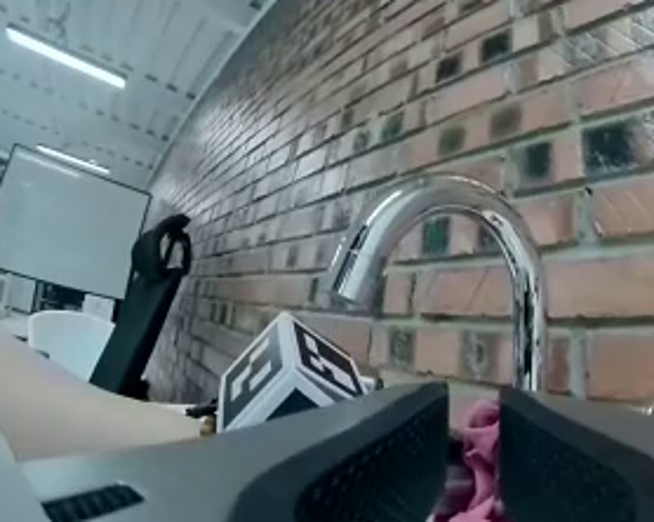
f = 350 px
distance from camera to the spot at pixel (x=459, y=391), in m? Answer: 0.319 metres
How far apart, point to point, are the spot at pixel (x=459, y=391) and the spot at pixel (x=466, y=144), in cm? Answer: 26.7 centimetres
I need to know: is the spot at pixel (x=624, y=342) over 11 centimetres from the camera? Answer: yes
